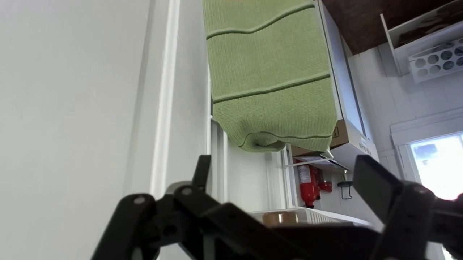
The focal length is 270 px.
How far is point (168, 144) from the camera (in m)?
0.30
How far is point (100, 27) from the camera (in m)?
0.27
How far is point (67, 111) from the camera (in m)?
0.22
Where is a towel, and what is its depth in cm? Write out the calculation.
Pixel: (274, 110)
Opposite edges: (210, 80), (329, 69)
Size in pixels = √((329 - 210)² + (80 - 69)²) = 120 px
True size ≈ 15.3 cm
Depth = focal length · true size / size in pixels = 270 · 15.3 / 120 = 34.4 cm
